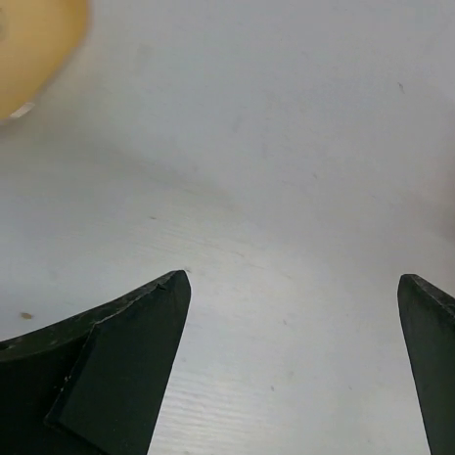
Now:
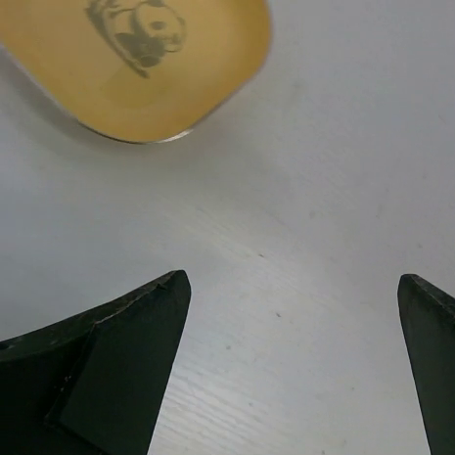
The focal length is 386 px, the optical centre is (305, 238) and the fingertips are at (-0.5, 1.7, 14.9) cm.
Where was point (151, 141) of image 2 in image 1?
out of view
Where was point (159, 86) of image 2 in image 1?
out of view
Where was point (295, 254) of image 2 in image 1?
[188, 210]
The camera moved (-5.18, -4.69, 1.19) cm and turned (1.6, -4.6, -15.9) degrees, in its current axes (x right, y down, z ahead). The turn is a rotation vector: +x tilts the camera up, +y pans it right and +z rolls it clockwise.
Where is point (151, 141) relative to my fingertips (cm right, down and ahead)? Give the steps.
Match in image 1: out of view, so can't triangulate
Depth: about 22.3 cm
Right of the camera = (x - centre x) * depth / focal length = (151 - 305) * 22.3 / 386 = -8.9 cm
Down from the camera = (y - centre y) * depth / focal length = (141 - 238) * 22.3 / 386 = -5.6 cm
From the fingertips = (right, down, depth) - fingertips = (-8.9, -5.6, 22.3) - (-0.5, 1.7, 14.9) = (-8.4, -7.3, 7.4) cm
Between the fingers? no
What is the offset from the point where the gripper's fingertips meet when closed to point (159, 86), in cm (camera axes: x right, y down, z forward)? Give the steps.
Match in image 1: out of view, so can't triangulate
Depth: about 23.5 cm
Right of the camera: about -9.0 cm
Down from the camera: about -9.4 cm
From the fingertips = (right, down, depth) - fingertips = (-9.0, -9.4, 23.5) - (-0.5, 1.7, 14.9) = (-8.5, -11.1, 8.6) cm
Between the fingers? no
